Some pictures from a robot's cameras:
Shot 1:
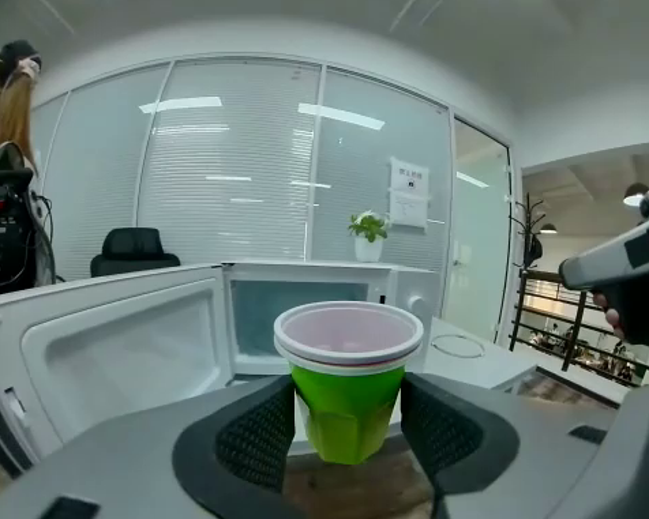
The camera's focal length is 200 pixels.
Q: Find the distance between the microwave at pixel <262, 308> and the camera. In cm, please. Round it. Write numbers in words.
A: Forty-four centimetres.
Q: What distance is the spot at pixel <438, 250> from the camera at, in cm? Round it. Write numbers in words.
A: One hundred fifty centimetres.
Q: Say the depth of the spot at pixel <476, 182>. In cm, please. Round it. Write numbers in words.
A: One hundred sixty-one centimetres.
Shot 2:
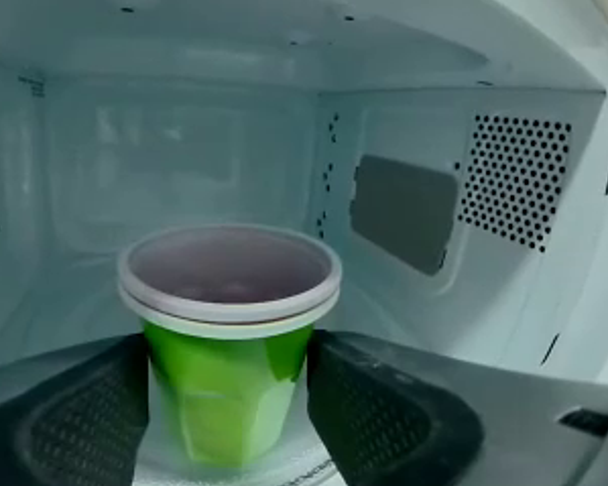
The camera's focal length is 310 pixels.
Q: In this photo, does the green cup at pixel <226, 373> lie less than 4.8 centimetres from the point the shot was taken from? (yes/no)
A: No.
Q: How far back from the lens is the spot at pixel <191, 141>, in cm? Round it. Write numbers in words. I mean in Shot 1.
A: One hundred twelve centimetres.
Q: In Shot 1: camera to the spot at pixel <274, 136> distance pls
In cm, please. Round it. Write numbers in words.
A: One hundred twenty-two centimetres.
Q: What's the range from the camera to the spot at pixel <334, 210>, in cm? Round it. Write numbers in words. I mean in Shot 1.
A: One hundred thirty-two centimetres.
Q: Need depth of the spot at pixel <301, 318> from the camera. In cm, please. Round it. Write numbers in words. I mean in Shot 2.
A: Eight centimetres.
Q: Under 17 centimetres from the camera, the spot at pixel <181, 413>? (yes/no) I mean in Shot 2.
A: Yes.
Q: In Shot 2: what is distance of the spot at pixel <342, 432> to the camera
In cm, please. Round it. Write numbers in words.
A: Nine centimetres.
